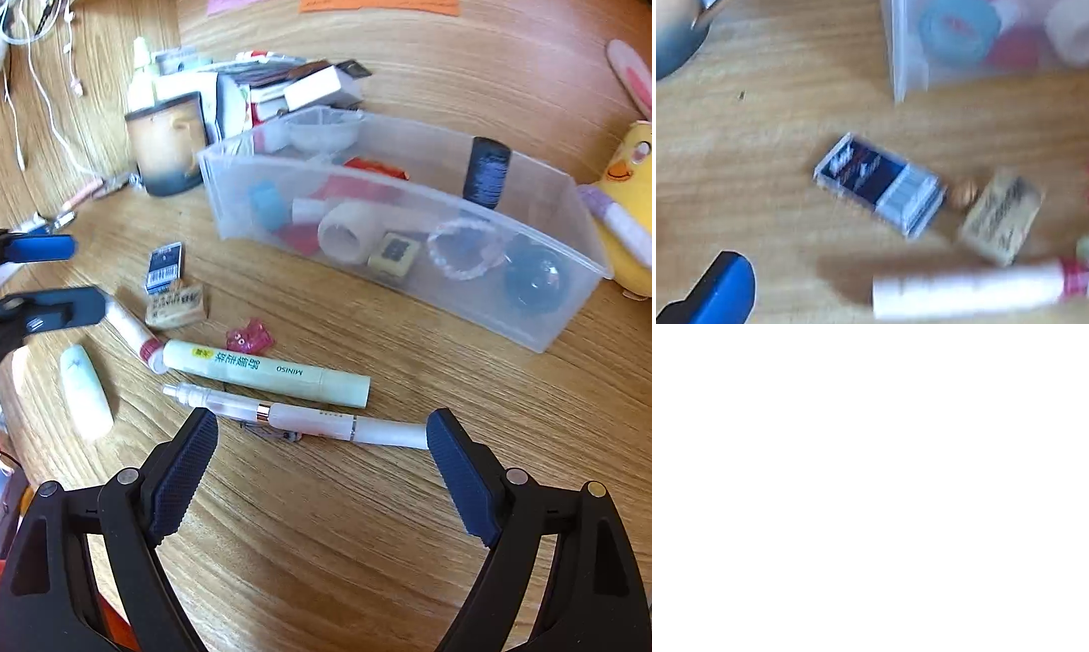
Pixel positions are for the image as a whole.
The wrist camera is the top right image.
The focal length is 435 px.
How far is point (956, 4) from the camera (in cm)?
18.3
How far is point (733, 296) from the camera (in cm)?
9.4
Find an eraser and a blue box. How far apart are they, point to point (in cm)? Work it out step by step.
Eraser: pixel (1001, 216), depth ~ 16.9 cm
Blue box: pixel (878, 184), depth ~ 18.1 cm
Gap in the image plane ~ 5.1 cm
Depth gap = 18.1 - 16.9 = 1.2 cm
Distance = sqrt(gap in the image plane**2 + depth gap**2) = sqrt(5.1**2 + 1.2**2) = 5.2 cm
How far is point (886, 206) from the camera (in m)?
0.174
